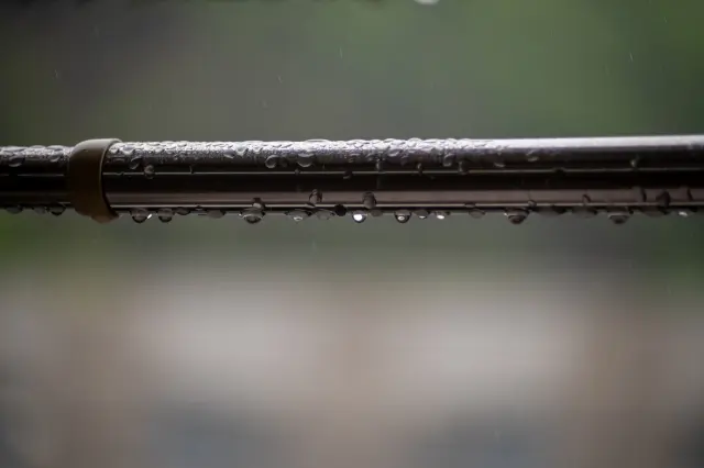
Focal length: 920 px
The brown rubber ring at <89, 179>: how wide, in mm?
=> 11 millimetres
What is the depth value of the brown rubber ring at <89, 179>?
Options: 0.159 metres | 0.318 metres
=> 0.318 metres
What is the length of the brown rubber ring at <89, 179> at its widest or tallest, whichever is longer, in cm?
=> 2.8 centimetres
